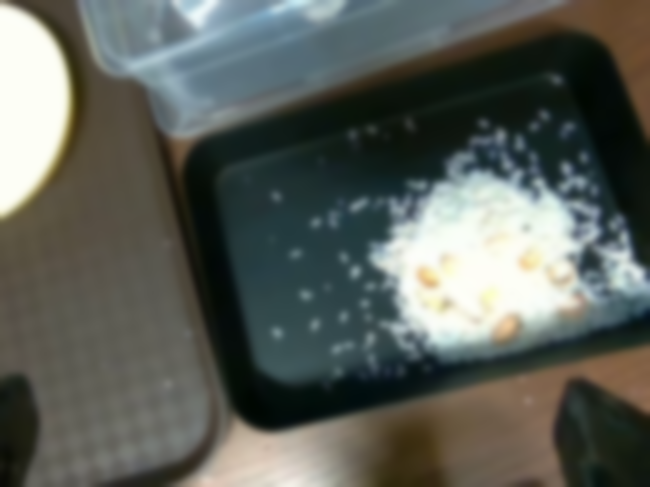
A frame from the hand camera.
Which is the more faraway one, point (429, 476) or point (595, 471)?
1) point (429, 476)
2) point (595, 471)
1) point (429, 476)

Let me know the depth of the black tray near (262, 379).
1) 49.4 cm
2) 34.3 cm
2) 34.3 cm

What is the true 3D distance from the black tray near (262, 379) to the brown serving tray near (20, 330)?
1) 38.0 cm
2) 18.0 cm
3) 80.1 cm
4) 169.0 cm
2) 18.0 cm

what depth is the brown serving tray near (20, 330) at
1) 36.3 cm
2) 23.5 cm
1) 36.3 cm

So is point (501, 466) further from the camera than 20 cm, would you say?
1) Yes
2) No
1) Yes

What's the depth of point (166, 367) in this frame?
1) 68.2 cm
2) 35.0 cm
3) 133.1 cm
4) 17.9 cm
2) 35.0 cm

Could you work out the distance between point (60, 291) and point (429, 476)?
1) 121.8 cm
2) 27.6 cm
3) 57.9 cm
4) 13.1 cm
2) 27.6 cm

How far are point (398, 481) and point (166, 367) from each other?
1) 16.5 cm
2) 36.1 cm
1) 16.5 cm

